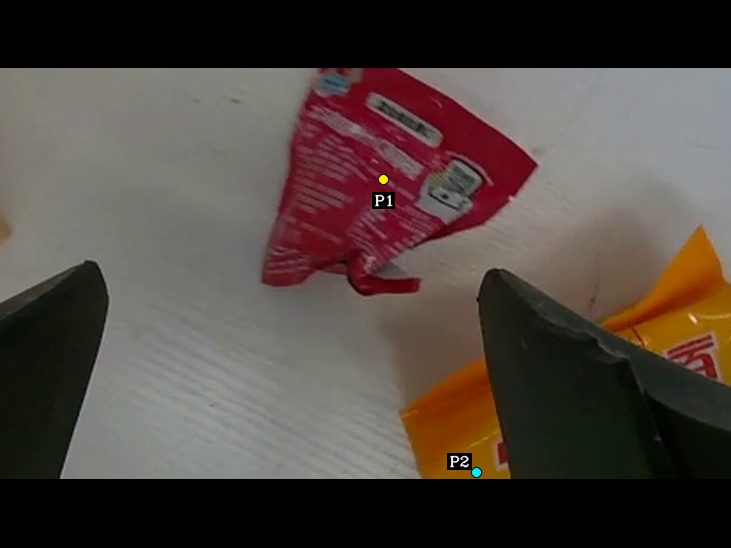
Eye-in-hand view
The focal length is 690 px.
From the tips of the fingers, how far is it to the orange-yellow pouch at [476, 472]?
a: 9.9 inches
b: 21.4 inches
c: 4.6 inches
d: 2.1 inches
c
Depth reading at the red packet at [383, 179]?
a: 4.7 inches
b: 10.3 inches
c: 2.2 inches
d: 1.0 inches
b
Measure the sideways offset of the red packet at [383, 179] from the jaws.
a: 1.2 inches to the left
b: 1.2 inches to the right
b
